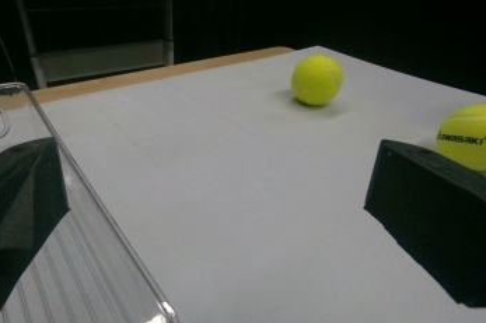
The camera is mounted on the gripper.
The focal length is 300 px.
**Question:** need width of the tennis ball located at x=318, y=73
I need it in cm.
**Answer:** about 6.4 cm

